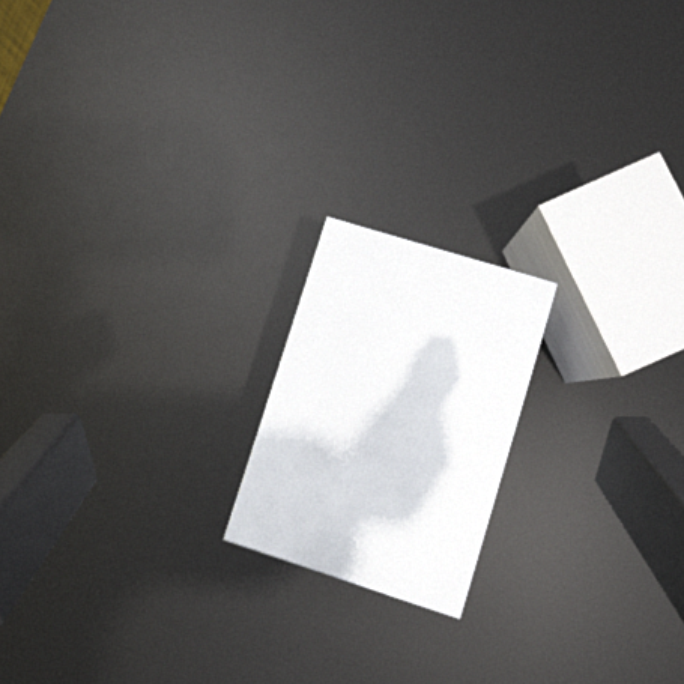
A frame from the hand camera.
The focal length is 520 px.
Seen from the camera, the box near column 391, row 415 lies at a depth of 0.186 metres.
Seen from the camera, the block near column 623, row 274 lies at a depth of 0.180 metres.
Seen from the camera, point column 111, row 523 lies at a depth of 0.237 metres.
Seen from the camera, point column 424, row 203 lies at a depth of 0.245 metres.
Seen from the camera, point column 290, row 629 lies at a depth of 0.225 metres.
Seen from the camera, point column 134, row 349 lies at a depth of 0.246 metres.
